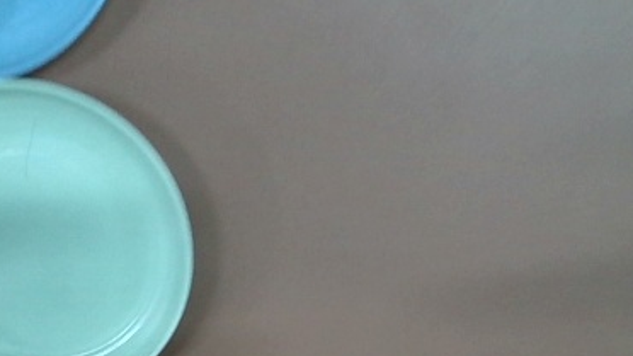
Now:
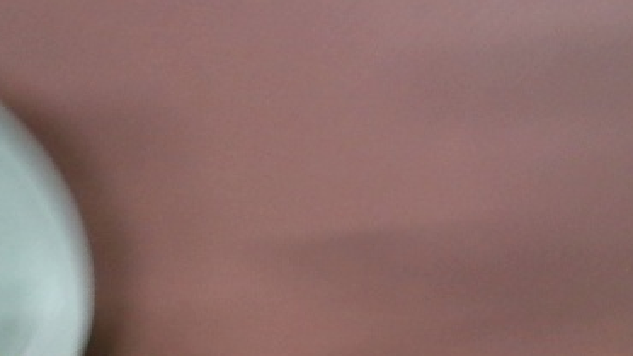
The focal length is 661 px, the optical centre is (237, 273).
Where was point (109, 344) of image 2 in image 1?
[205, 306]
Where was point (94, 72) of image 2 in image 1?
[196, 101]
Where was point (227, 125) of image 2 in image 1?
[291, 136]
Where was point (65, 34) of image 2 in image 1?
[176, 76]
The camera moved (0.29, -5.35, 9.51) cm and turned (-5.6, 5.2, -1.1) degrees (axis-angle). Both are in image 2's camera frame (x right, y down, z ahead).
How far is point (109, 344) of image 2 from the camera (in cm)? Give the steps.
Match in image 1: (205, 306)
Lens distortion: small
Corrected for the turn = (205, 306) rotated by (5.6, -5.2, 1.1) degrees = (144, 240)
Parallax in y = 240 - 344 = -104 px
Pixels from centre = 240 - 273 = -33 px
Depth = (focal length * move down - pixels from centre * move ahead) / parallax = (661 * (-5.35) - (-33) * 9.51) / (-104) = (-3536.35 - (-313.83)) / (-104) = -3222.52 / (-104) = 31.0 cm
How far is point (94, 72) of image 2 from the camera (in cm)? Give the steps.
Match in image 1: (196, 101)
Lens distortion: small
Corrected for the turn = (196, 101) rotated by (5.6, -5.2, 1.1) degrees = (137, 26)
Parallax in y = 26 - 72 = -46 px
Pixels from centre = 26 - 273 = -247 px
Depth = (focal length * move down - pixels from centre * move ahead) / parallax = (661 * (-5.35) - (-247) * 9.51) / (-46) = (-3536.35 - (-2348.97)) / (-46) = -1187.38 / (-46) = 25.8 cm
